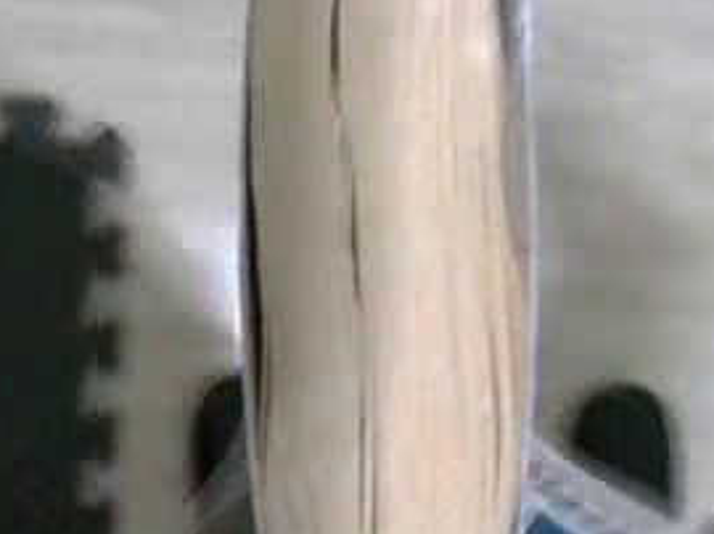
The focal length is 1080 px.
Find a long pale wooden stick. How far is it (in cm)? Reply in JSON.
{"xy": [387, 273], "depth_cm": 6.5}
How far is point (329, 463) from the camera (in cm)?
6.5
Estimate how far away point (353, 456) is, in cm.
6.5
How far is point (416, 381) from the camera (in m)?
0.07
